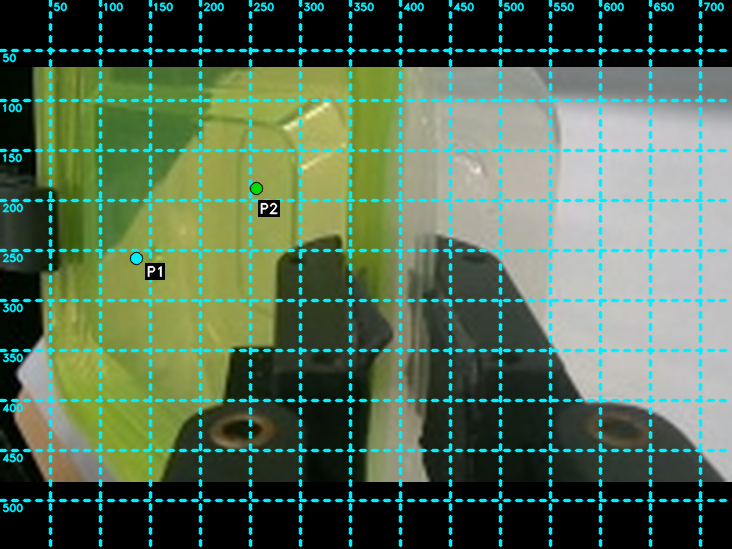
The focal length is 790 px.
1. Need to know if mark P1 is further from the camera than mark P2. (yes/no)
yes
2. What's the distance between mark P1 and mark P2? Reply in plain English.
Roughly 46 millimeters in a straight line.
